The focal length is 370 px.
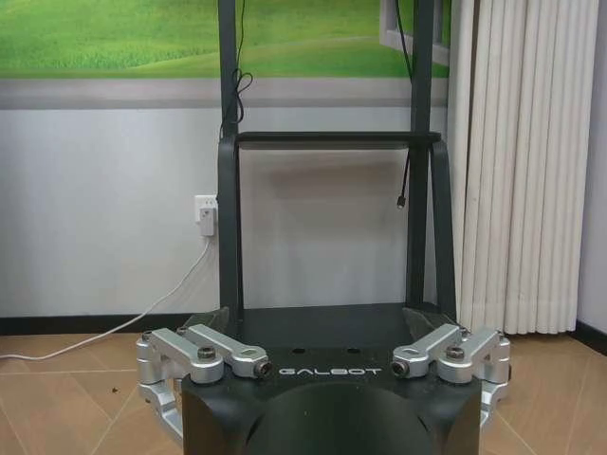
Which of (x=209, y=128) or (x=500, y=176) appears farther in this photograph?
(x=209, y=128)

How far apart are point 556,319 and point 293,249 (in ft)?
2.637

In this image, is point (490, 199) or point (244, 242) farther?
point (244, 242)

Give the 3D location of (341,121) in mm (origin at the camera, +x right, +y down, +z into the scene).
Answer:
(132, -330, 1121)

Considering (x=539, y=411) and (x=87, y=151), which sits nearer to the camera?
(x=539, y=411)

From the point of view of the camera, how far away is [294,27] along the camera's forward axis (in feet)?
3.511

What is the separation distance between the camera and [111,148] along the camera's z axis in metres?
1.099

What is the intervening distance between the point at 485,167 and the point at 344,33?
55.6 centimetres

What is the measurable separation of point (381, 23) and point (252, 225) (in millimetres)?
711

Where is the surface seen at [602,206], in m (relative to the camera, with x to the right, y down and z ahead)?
(0.842, -0.068, 1.017)

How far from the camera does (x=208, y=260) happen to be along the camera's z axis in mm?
1165

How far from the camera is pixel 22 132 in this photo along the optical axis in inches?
42.46

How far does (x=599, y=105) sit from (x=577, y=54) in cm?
15.7

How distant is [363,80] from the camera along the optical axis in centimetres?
110.4

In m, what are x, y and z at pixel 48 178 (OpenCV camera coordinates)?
(-0.746, -0.156, 1.103)

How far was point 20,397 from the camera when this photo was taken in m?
0.848

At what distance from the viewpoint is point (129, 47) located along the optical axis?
1.057 meters

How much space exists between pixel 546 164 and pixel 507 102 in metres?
0.205

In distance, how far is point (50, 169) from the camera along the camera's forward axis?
1099mm

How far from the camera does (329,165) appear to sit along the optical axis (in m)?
1.137

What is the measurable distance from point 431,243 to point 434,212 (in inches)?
9.77
